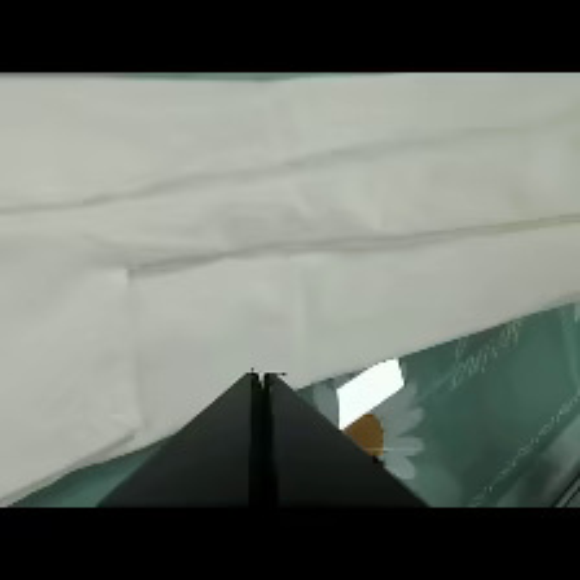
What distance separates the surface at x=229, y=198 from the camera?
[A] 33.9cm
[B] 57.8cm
A
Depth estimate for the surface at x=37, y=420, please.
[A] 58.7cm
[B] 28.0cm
B
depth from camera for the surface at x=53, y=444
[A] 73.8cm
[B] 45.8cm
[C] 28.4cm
C
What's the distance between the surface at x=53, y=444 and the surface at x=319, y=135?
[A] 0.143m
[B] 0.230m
B
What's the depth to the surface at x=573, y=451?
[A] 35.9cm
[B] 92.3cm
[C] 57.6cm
C
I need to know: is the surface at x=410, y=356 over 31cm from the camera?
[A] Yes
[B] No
A
